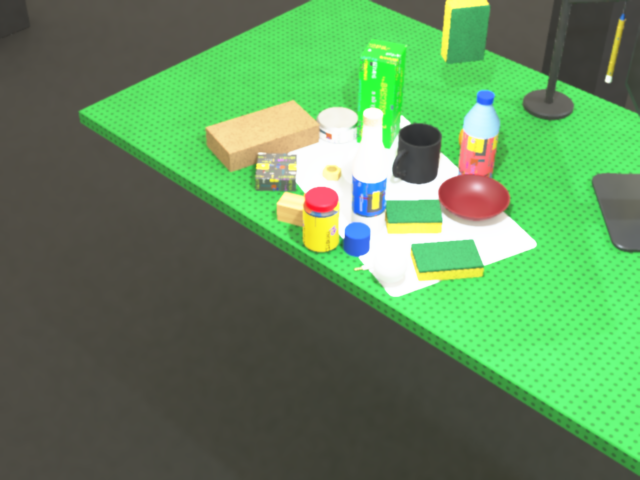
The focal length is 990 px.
In this picture, how far from the camera is the block located at [290, 209]? (in metres) No need to be exact. Tell me briefly.

Close to 1.7 m.

Quick one: depth of the bottle located at [370, 175]? (in metres) No need to be exact. Tell me briefly.

About 1.6 m.

Checking: how far is the bowl located at [473, 196] from my camera right now? (in metres) No need to be exact. Tell me briefly.

Roughly 1.8 m from the viewpoint.

What is the distance between the camera and the point at [486, 156]? (in metres) No need to be exact. Tell me briefly.

The camera is 1.8 m from the point at [486, 156].

Can you tell if the point at [558, 51] is more than 1 m away from the camera? (Y/N)

Y.

depth of the mug located at [417, 158]
(in metres) No need to be exact. Tell me briefly.

Approximately 1.8 m.

How far back from the lens is the point at [400, 46]? (in metres) No need to be exact. Tell me briefly.

That's 1.8 m.

